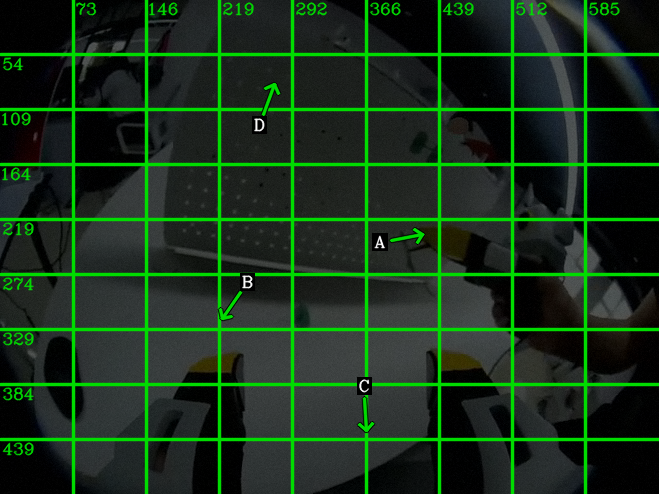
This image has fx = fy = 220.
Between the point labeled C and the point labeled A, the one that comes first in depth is the point labeled A.
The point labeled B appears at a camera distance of 0.274 m.
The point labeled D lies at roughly 0.201 m from the camera.
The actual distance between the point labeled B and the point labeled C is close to 0.259 m.
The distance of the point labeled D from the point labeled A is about 0.240 m.
